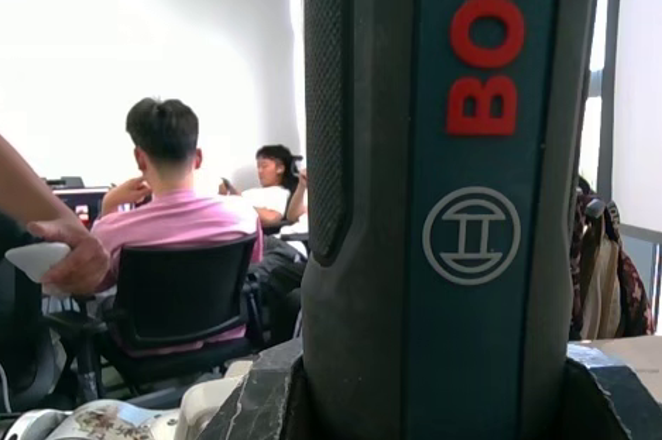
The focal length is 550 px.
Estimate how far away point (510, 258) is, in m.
0.07
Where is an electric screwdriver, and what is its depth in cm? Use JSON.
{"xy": [449, 61], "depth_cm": 5.9}
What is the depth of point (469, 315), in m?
0.07
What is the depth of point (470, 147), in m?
0.06
